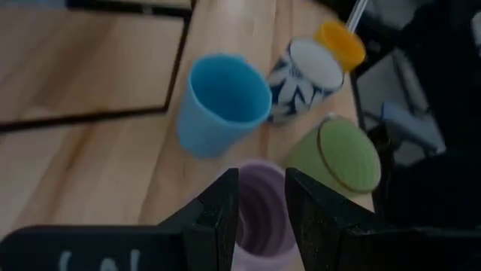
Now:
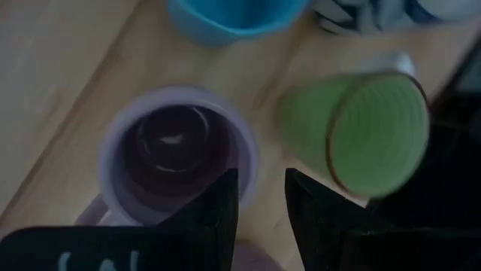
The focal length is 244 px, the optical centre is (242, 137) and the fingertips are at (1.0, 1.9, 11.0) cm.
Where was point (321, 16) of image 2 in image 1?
[272, 117]
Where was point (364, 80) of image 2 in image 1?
[320, 127]
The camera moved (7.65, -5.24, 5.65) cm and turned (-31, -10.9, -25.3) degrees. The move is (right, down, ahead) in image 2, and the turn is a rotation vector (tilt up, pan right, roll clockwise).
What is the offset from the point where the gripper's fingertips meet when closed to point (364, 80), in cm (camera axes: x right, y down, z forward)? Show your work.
Same point in image 1: (320, 127)
Lens distortion: small
With the camera's turn undone = (320, 127) rotated by (31, 10.9, 25.3) degrees = (421, 33)
Disparity in x = 421 - 364 = 57 px
Pixels from centre = 421 - 242 = 179 px
Depth = (focal length * move right - pixels from centre * move ahead) / disparity = (244 * 7.65 - 179 * 5.65) / 57 = (1866.6 - 1011.35) / 57 = 855.25 / 57 = 15.0 cm
Right of the camera = (x - centre x) * depth / focal length = (364 - 242) * 15.0 / 244 = 7.5 cm
Down from the camera = (y - centre y) * depth / focal length = (80 - 137) * 15.0 / 244 = -3.5 cm
Offset = (right, down, depth) - fingertips = (7.5, -3.5, 15.0) - (1.0, 1.9, 11.0) = (6.5, -5.4, 4.0) cm
Between the fingers? no
